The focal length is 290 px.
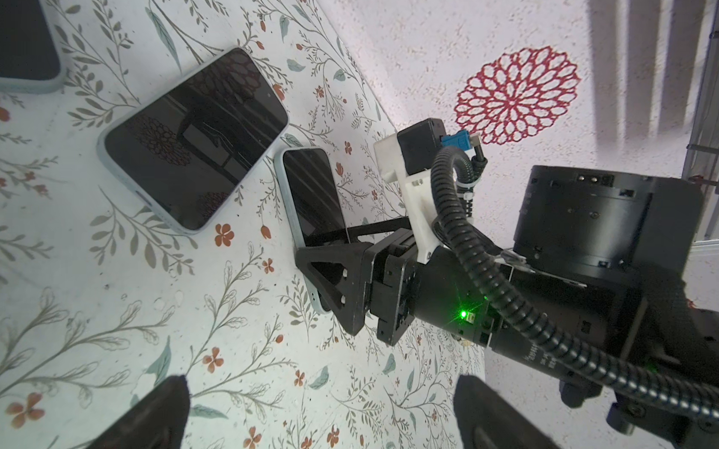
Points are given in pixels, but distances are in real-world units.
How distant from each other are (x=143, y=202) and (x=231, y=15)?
18.4 cm

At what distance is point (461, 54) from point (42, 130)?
0.497 metres

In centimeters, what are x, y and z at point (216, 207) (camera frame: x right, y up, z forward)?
(-10.0, 1.1, 18.8)

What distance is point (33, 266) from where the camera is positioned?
11.4 centimetres

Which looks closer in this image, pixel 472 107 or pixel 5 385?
pixel 5 385

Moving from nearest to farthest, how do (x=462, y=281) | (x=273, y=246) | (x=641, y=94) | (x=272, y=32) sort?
1. (x=462, y=281)
2. (x=273, y=246)
3. (x=272, y=32)
4. (x=641, y=94)

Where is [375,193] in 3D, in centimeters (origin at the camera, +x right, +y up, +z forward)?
(1.8, 4.0, 41.0)

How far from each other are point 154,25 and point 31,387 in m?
0.211

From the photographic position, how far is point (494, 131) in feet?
1.866

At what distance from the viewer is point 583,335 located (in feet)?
0.574

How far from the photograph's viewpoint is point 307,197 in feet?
0.891

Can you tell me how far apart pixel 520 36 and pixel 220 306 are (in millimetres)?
501

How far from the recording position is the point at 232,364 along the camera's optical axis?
0.621 feet

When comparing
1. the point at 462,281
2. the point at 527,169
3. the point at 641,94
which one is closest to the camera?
the point at 462,281

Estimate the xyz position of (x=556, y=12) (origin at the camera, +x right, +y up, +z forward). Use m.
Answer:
(0.249, 0.255, 0.411)

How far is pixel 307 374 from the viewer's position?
9.65 inches

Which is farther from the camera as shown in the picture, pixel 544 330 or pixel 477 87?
pixel 477 87

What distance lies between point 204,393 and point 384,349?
23.2cm

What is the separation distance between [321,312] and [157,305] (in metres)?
0.148

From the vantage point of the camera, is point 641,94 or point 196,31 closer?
point 196,31

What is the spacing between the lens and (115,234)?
14.4 cm

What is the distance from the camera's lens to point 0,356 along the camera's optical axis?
0.333 feet

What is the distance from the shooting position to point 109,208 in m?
0.144
